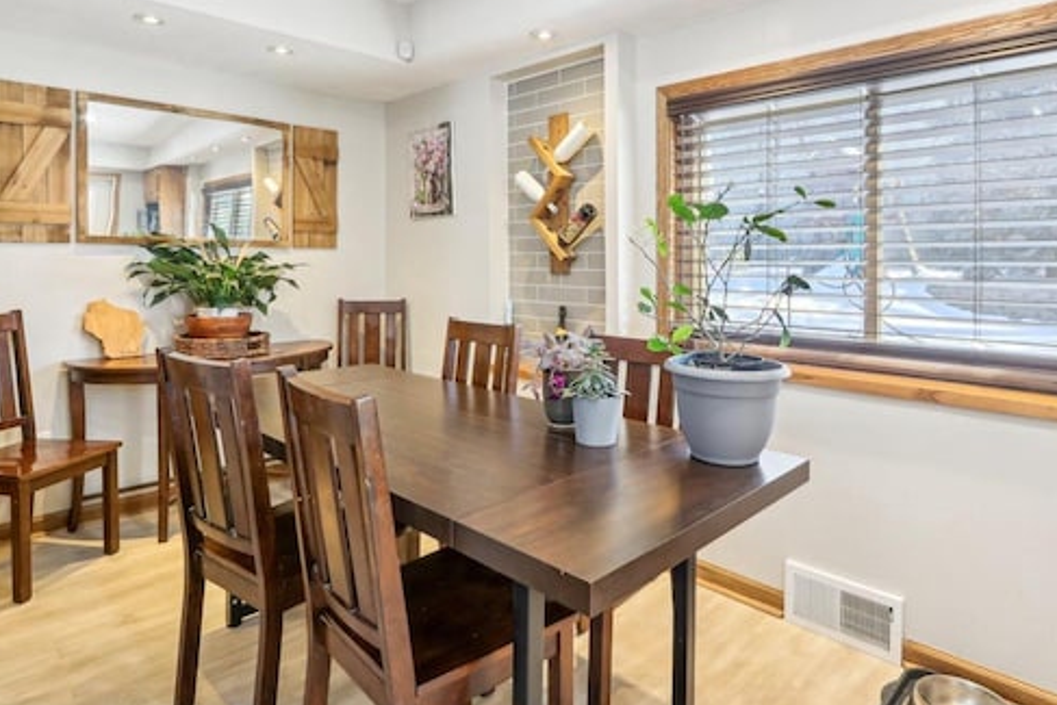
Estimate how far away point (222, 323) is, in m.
3.195
